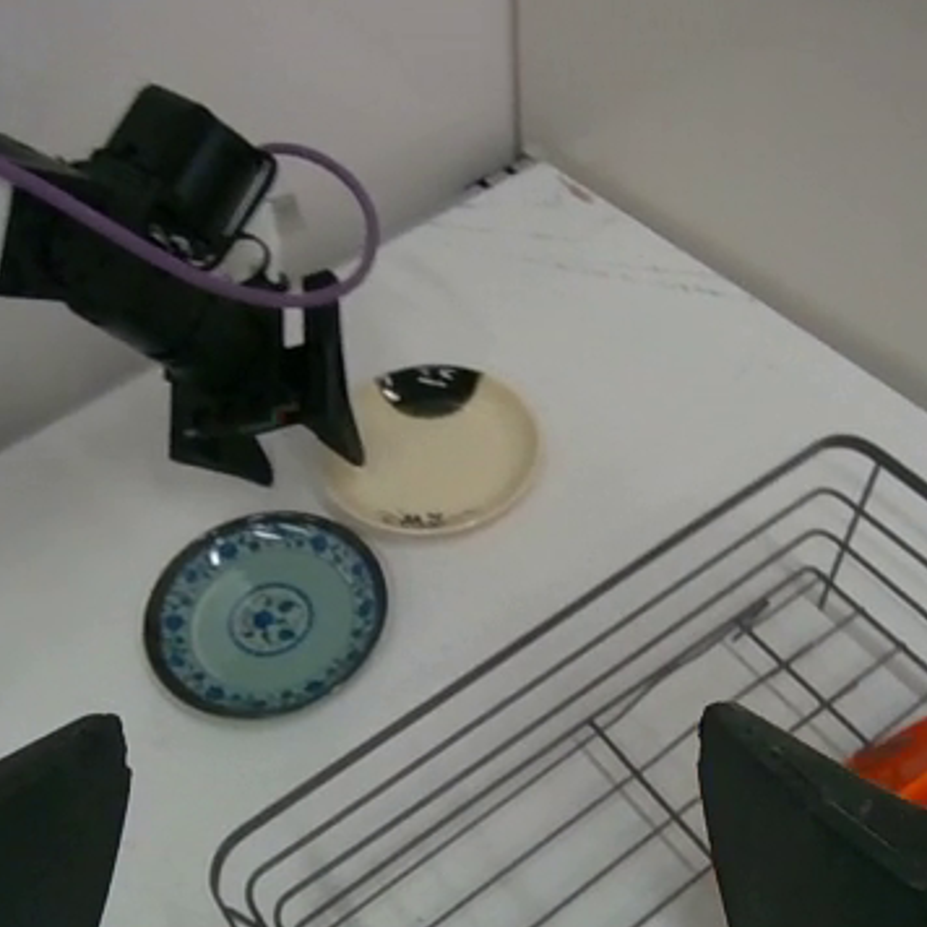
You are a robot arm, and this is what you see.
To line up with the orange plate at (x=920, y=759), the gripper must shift right.
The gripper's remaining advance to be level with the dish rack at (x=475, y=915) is 135 mm.
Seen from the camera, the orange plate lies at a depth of 438 mm.
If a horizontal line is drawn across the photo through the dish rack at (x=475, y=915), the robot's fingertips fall above it.
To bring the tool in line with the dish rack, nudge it right.
